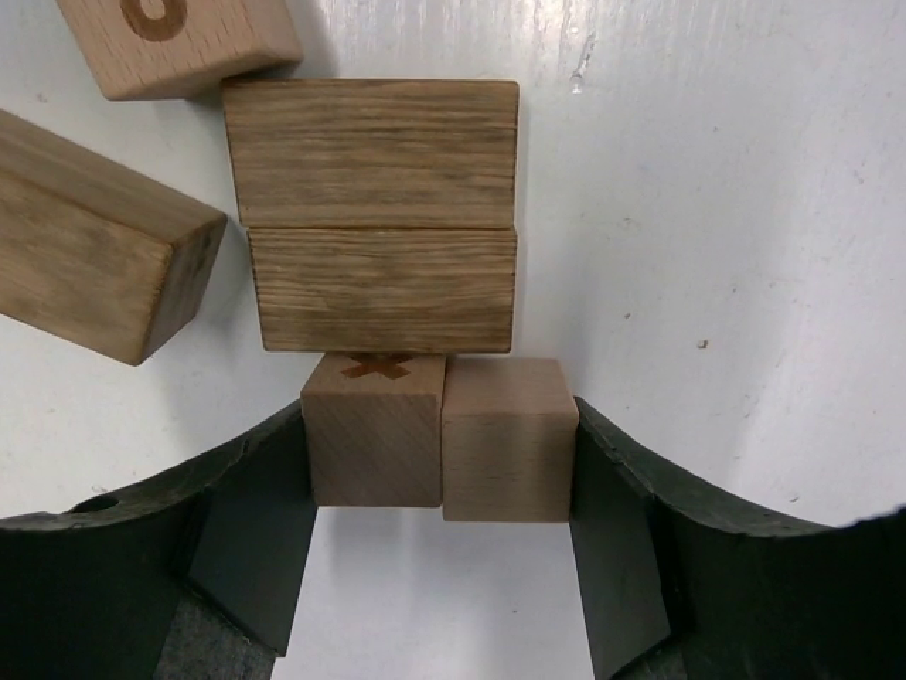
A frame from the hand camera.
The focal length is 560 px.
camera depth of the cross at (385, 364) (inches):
5.2
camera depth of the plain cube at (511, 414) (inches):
4.8
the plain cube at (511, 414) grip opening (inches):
1.1
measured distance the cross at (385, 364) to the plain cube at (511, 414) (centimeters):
3.3
